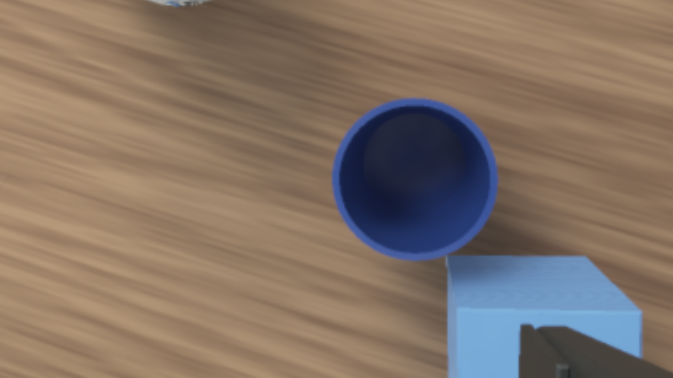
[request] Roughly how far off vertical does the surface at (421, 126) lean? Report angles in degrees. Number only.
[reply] 90
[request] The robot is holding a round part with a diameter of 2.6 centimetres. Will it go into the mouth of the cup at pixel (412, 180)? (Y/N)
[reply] Y
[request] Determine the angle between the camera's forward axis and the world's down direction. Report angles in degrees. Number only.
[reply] 8
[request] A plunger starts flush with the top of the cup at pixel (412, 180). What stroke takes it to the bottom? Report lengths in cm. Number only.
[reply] 6.0
